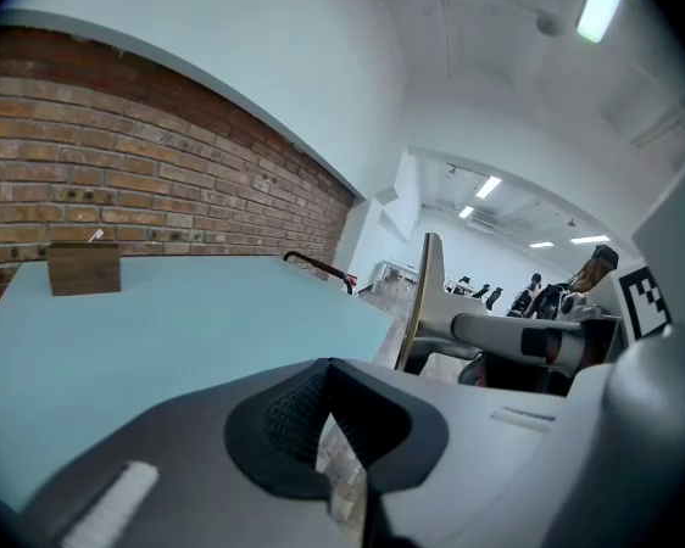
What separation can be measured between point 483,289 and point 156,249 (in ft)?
22.600

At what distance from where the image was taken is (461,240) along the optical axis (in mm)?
5477

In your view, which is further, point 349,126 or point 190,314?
point 349,126

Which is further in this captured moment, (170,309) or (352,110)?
(352,110)

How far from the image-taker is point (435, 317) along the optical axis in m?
0.150

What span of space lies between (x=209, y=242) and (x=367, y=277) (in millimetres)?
2822

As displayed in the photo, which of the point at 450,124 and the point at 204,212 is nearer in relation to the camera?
the point at 204,212

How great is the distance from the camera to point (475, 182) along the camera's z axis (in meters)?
3.355

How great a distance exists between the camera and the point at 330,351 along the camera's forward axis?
1.458ft

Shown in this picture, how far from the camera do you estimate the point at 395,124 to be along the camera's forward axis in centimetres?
156.5

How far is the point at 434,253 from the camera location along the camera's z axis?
0.566 feet

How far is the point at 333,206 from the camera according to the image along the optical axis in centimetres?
148.5

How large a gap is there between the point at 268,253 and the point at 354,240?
0.979 metres

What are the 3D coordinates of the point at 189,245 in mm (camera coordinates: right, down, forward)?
(-625, -115, 602)

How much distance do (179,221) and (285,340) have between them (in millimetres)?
614

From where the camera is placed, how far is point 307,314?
579 mm

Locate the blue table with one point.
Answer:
(157, 324)

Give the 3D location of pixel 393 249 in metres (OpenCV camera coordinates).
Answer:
(1.283, -0.627, 4.560)

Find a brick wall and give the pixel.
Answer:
(120, 165)
